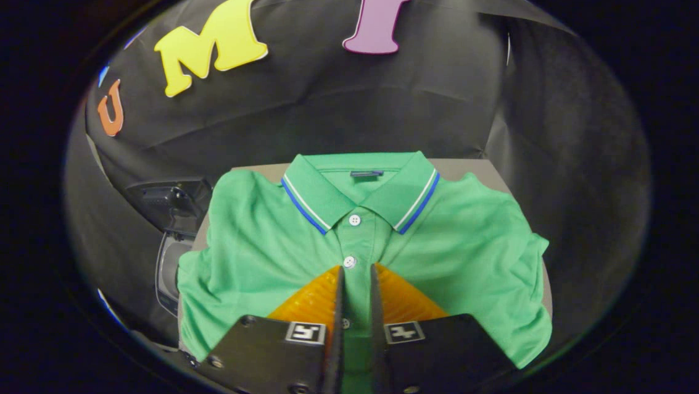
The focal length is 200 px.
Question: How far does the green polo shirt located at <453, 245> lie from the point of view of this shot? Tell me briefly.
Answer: Close to 13.2 cm.

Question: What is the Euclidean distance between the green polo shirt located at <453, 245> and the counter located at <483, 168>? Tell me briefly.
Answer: About 15.5 cm.

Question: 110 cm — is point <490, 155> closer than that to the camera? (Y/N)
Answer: Y.

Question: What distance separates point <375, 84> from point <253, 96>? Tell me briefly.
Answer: Close to 33.2 cm.

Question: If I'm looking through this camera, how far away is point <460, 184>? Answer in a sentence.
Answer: It's roughly 16.2 cm from the lens.

